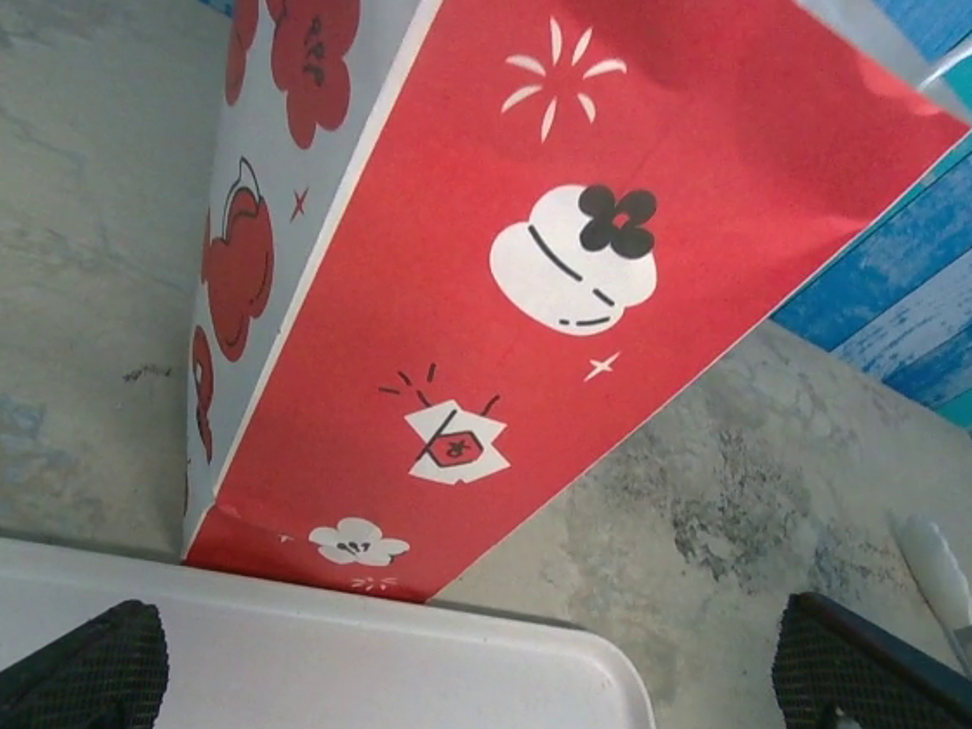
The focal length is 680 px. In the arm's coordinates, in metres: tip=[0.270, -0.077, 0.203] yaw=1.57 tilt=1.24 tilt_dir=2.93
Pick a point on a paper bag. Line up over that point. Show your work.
Paper bag: pixel (504, 207)
Spot straight below the gripper: below the image
Error right in the image: about 0.002 m
Error up in the image: about 0.093 m
Image right, in the arm's axes = (cos(yaw), sin(yaw)) = (cos(1.57), sin(1.57)) = (0.001, 1.000)
Image up, in the arm's axes = (-sin(yaw), cos(yaw)) = (-1.000, 0.001)
Move = error right * image right + error up * image up = 0.002 * (0.001, 1.000) + 0.093 * (-1.000, 0.001) = (-0.093, 0.002) m
Target = tip + move = (0.270, -0.077) + (-0.093, 0.002) = (0.177, -0.075) m
Length of the move = sqrt((-0.093)^2 + 0.002^2) = 0.093 m
Lined up already (within 0.02 m)? 0.093 >= 0.02, so no
